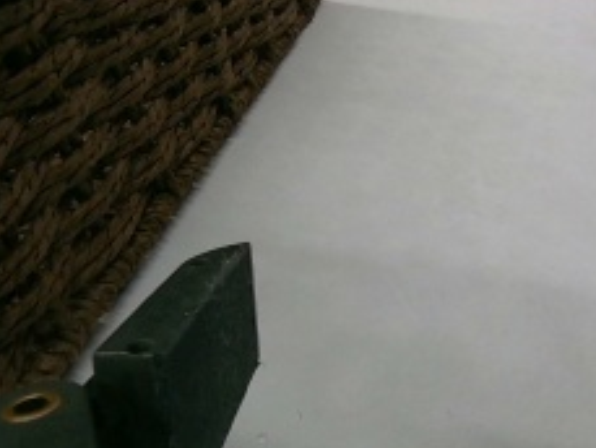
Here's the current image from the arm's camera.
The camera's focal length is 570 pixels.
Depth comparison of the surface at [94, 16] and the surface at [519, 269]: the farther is the surface at [519, 269].
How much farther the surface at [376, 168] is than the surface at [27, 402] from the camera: 5.6 inches.
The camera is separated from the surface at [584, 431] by 5.0 inches.
